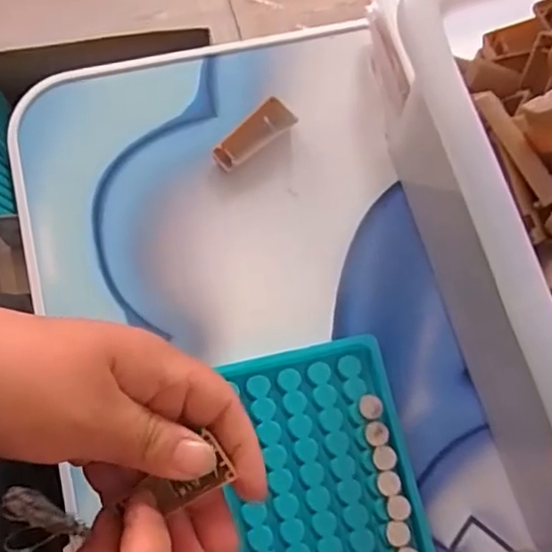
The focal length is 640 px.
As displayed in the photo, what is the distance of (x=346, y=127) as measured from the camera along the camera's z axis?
374 mm

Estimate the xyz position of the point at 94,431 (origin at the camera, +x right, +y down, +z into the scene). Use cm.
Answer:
(-6.5, 5.5, 21.8)

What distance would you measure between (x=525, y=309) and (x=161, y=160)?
205mm

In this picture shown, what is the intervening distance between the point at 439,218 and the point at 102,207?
0.600 ft

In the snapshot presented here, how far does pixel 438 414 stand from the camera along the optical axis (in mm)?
344

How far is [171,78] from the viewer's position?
366 mm

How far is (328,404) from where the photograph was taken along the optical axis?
1.052 feet

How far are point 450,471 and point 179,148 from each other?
225 millimetres

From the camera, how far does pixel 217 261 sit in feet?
1.136

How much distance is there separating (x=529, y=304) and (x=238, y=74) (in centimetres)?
21.7

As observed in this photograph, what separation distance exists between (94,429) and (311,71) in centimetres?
24.9

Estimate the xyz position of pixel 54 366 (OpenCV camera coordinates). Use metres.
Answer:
(-0.079, 0.032, 0.218)

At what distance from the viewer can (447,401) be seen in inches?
13.60

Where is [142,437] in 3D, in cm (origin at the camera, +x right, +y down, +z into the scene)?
(-5.1, 6.1, 23.4)

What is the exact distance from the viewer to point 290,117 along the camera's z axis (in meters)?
0.364

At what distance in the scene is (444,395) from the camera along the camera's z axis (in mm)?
346

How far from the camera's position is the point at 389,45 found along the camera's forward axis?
37.4 cm

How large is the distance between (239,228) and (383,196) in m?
0.084
